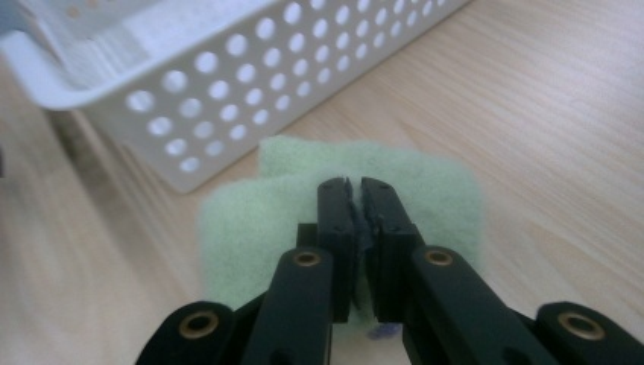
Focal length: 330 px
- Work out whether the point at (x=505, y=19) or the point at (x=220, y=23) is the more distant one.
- The point at (x=505, y=19)
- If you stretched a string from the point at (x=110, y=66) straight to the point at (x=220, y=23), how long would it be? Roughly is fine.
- 178 mm
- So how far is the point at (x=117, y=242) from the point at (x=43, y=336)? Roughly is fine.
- 50 mm
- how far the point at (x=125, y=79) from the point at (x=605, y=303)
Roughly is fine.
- 210 mm
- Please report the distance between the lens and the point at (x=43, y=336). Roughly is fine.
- 152 mm
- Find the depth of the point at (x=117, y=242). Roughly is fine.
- 174 mm
